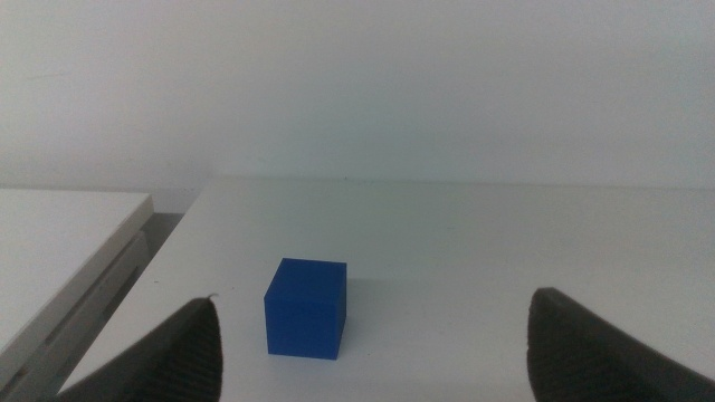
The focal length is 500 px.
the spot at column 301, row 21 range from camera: 56cm
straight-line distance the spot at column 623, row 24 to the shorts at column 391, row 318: not found
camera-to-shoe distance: no shoe visible
